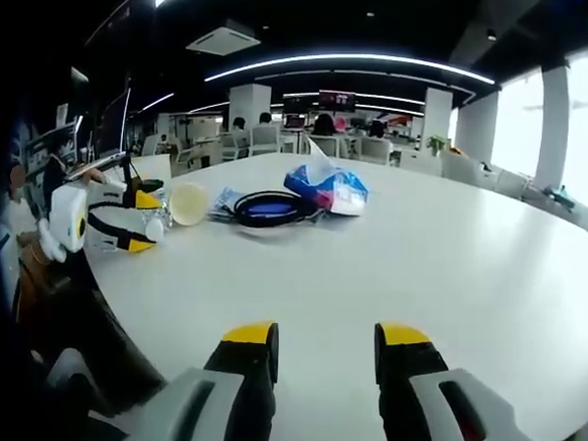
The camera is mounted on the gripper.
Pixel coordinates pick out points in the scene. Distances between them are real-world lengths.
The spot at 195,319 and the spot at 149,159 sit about 2181 millimeters from each other.
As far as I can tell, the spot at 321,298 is 205 millimeters from the camera.
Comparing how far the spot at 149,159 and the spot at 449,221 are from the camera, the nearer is the spot at 449,221.
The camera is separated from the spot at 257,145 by 3317 millimeters.
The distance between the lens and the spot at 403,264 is 254 millimeters.
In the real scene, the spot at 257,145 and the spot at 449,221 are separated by 3315 millimeters, point to point.
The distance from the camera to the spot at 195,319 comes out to 174 millimeters.
